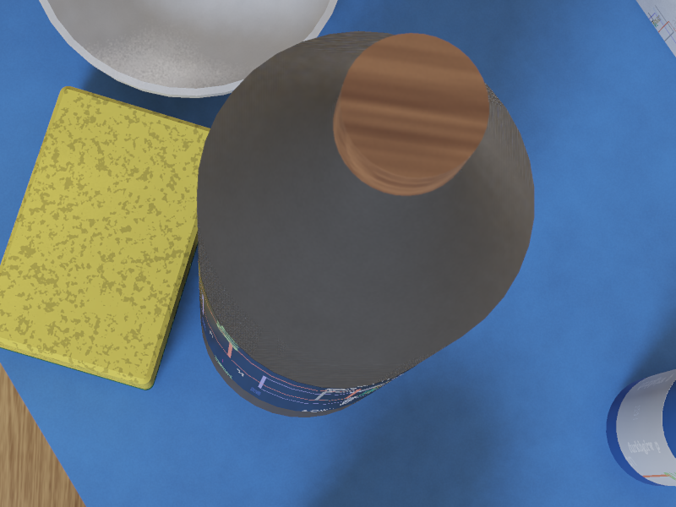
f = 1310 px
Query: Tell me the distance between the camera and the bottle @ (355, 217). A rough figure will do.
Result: about 0.29m
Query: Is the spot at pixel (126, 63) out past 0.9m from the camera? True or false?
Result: false
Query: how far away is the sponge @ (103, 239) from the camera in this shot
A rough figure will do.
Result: about 0.53m
